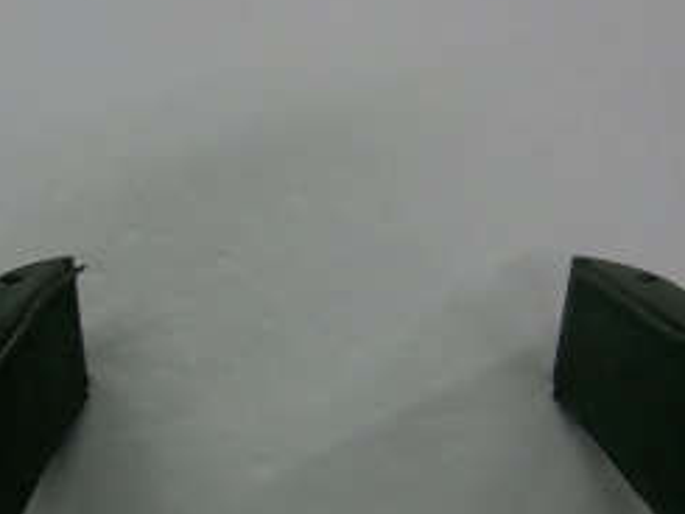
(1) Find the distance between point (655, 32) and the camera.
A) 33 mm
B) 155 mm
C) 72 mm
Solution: B
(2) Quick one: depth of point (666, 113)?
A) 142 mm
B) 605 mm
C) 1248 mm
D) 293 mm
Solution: A
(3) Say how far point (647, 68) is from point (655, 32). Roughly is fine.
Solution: 14 mm
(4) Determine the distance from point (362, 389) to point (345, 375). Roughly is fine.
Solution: 4 mm
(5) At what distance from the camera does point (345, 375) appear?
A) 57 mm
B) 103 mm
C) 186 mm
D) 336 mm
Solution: B
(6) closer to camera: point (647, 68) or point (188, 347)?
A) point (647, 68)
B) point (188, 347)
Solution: B
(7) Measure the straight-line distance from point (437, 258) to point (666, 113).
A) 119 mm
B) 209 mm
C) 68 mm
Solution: C
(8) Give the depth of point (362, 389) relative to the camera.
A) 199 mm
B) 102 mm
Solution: B
